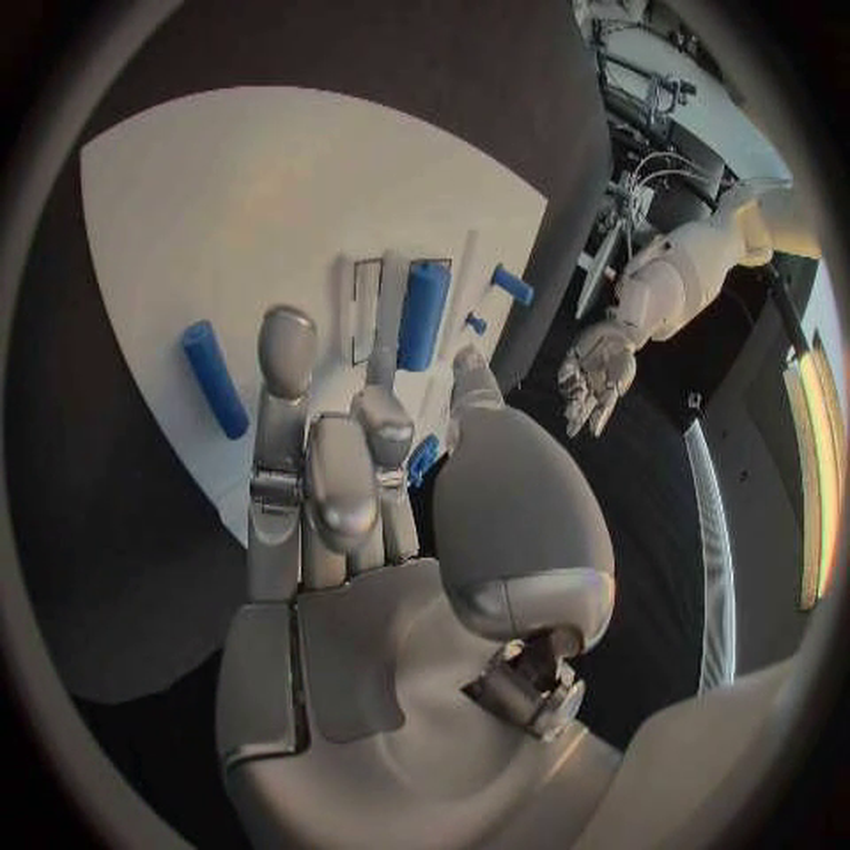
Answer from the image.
Input: Confirm or deny: the blue cylinder at (429, 282) is wider than 0.44 in.
Output: Yes.
